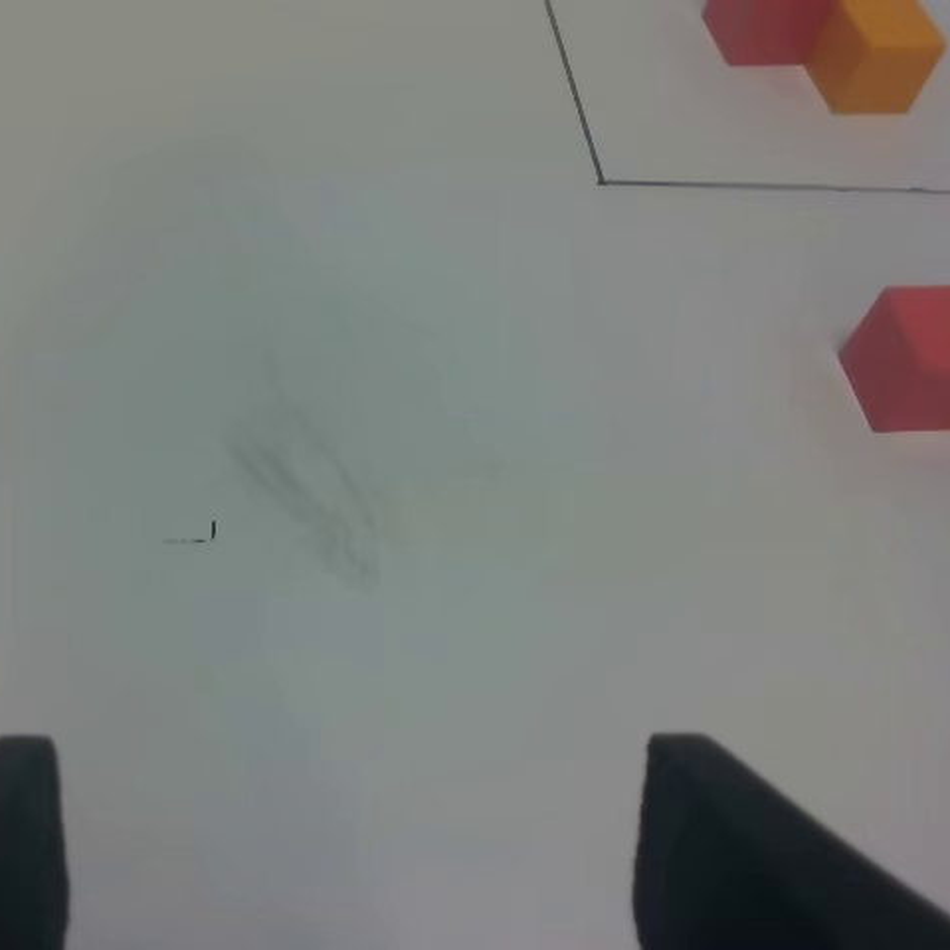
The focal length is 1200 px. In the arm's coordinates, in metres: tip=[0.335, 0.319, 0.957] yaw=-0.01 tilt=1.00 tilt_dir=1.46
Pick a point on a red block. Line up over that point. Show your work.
Red block: at (899, 355)
Spot straight below the gripper: below the image
Offset right in the image ~ 0.249 m
Offset up in the image ~ 0.253 m
Image right, in the arm's axes = (cos(yaw), sin(yaw)) = (cos(-0.01), sin(-0.01)) = (1.000, -0.010)
Image up, in the arm's axes = (-sin(yaw), cos(yaw)) = (0.010, 1.000)
Move = offset right * image right + offset up * image up = 0.249 * (1.000, -0.010) + 0.253 * (0.010, 1.000) = (0.252, 0.251) m
New position = tip + move = (0.335, 0.319) + (0.252, 0.251) = (0.587, 0.570) m
Length of the move = sqrt(0.252**2 + 0.251**2) = 0.356 m
Lined up before moving (within 0.02 m)? 0.356 >= 0.02, so no
